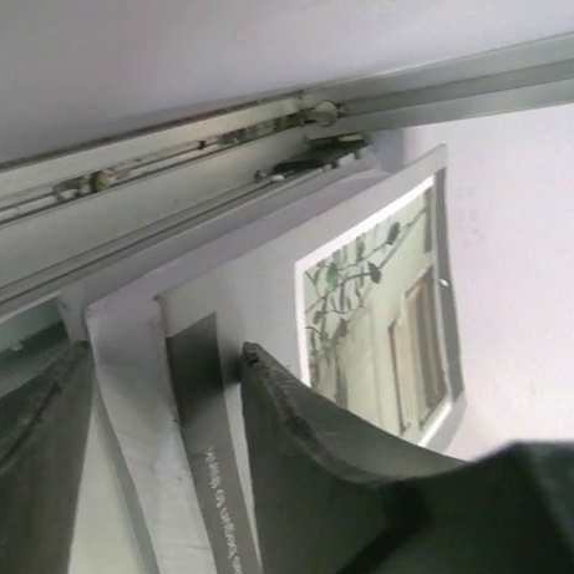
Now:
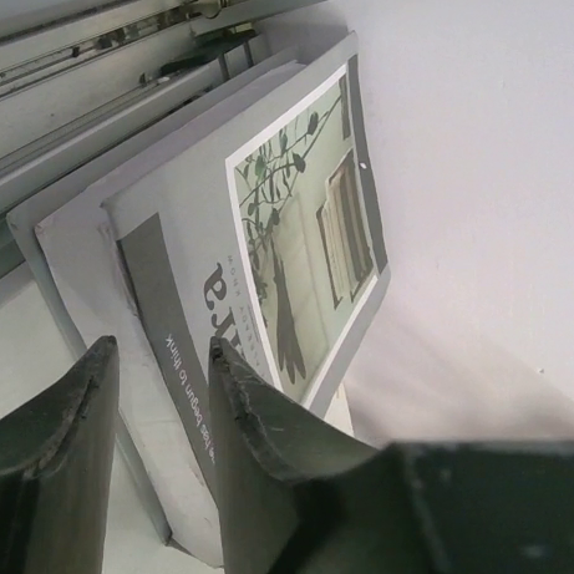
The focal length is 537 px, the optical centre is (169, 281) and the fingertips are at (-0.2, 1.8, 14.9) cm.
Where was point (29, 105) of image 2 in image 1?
[157, 188]
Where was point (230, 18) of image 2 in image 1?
[344, 127]
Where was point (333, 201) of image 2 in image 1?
[407, 317]
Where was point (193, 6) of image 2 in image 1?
[308, 114]
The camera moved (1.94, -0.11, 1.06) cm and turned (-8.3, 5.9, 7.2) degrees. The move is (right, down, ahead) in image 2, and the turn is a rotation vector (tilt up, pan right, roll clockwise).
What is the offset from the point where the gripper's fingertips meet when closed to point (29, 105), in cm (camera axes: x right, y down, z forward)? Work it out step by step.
Match in image 1: (157, 188)
Lens distortion: small
Corrected for the turn = (157, 188) rotated by (8.3, -5.9, -7.2) degrees = (83, 110)
Shift in x = 83 - 29 = 54 px
Pixels from centre = 83 - 169 = -86 px
Depth = (focal length * move right - pixels from centre * move ahead) / shift = (537 * 1.94 - (-86) * 1.06) / 54 = (1041.78 - (-91.16)) / 54 = 1132.94 / 54 = 21.0 cm
Right of the camera = (x - centre x) * depth / focal length = (29 - 169) * 21.0 / 537 = -5.5 cm
Down from the camera = (y - centre y) * depth / focal length = (105 - 281) * 21.0 / 537 = -6.9 cm
Offset = (right, down, depth) - fingertips = (-5.5, -6.9, 21.0) - (-0.2, 1.8, 14.9) = (-5.3, -8.7, 6.1) cm
Would the fingertips close on that exact spot? no
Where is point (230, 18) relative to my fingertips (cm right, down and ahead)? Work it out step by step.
Match in image 1: (344, 127)
Lens distortion: small
Corrected for the turn = (344, 127) rotated by (8.3, -5.9, -7.2) degrees = (267, 26)
Shift in x = 267 - 230 = 37 px
Pixels from centre = 267 - 169 = 98 px
Depth = (focal length * move right - pixels from centre * move ahead) / shift = (537 * 1.94 - 98 * 1.06) / 37 = (1041.78 - 103.88) / 37 = 937.9 / 37 = 25.3 cm
Right of the camera = (x - centre x) * depth / focal length = (230 - 169) * 25.3 / 537 = 2.9 cm
Down from the camera = (y - centre y) * depth / focal length = (18 - 281) * 25.3 / 537 = -12.4 cm
Offset = (right, down, depth) - fingertips = (2.9, -12.4, 25.3) - (-0.2, 1.8, 14.9) = (3.1, -14.2, 10.4) cm
Would the fingertips close on that exact spot? no
